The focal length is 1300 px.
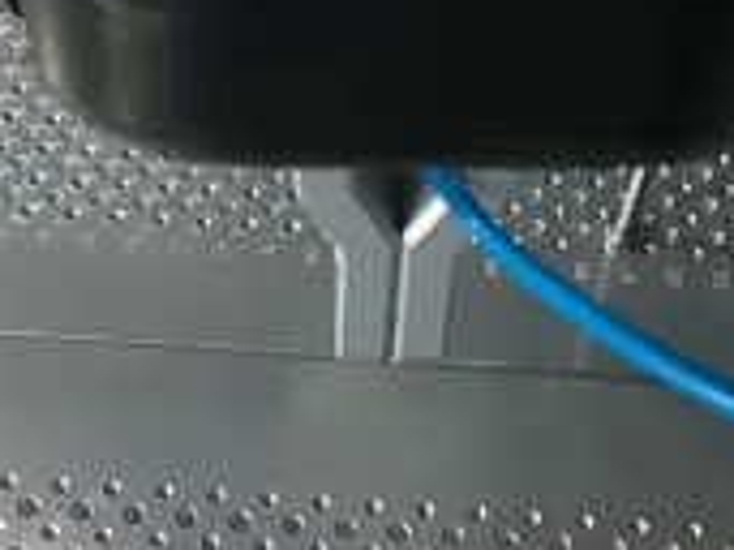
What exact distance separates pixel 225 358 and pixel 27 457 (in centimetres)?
8.9

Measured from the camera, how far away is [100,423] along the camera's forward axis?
1.681 ft

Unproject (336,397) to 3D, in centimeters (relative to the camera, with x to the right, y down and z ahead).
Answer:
(-1.2, 5.0, 52.8)

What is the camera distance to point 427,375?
1.762 ft

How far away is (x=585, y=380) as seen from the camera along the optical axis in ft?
1.78

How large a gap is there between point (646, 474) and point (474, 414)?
0.228ft

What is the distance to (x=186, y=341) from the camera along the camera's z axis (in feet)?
1.77

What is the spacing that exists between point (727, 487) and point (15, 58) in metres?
0.39

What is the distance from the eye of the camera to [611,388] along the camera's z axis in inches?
21.22

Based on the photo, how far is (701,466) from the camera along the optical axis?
1.701 feet

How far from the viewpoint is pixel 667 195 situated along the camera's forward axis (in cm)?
61.3

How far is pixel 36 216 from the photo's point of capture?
580 mm

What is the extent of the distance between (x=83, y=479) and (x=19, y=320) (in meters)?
0.08

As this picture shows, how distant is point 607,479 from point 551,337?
0.07 metres

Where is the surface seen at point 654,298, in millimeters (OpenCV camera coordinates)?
(124, 10, 572)

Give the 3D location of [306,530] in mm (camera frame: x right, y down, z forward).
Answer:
(-23, 95, 488)

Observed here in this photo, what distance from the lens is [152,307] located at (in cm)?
55.1

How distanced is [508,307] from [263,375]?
4.36 inches
